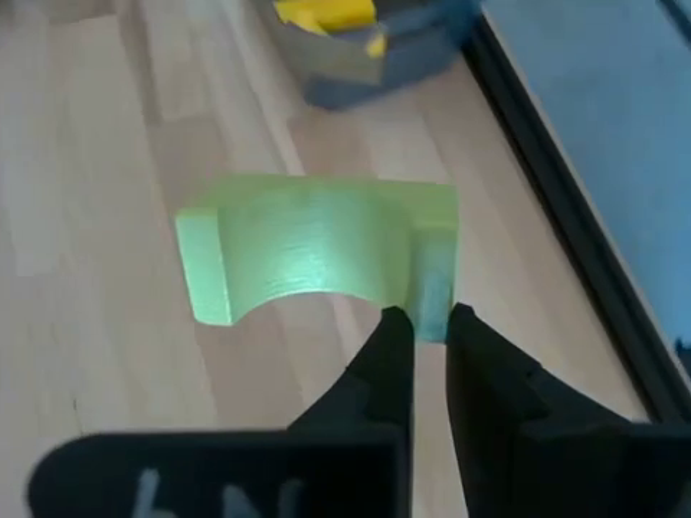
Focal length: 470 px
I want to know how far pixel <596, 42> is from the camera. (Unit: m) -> around 1.375 metres
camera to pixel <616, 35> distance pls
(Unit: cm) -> around 138.7 centimetres
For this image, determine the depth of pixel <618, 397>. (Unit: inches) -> around 10.6 inches
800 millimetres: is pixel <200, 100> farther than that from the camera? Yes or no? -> no
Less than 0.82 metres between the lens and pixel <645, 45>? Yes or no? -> no
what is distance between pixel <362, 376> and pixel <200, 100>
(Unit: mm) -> around 320 millimetres
